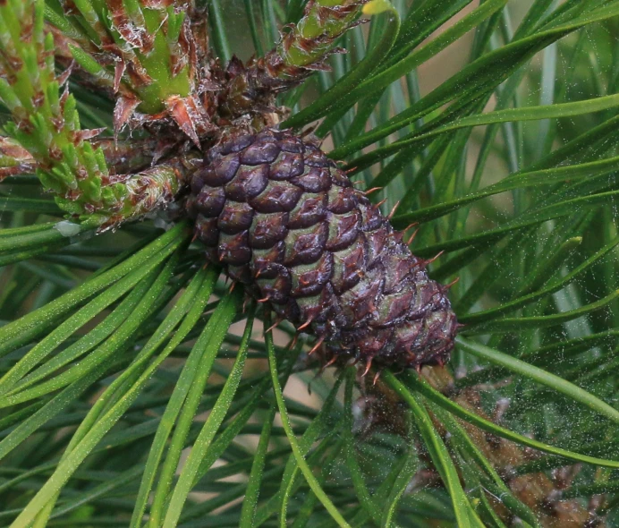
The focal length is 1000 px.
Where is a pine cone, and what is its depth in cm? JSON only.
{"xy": [318, 250], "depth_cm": 22.7}
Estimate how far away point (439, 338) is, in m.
0.248
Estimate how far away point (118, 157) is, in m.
0.240
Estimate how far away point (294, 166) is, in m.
0.227
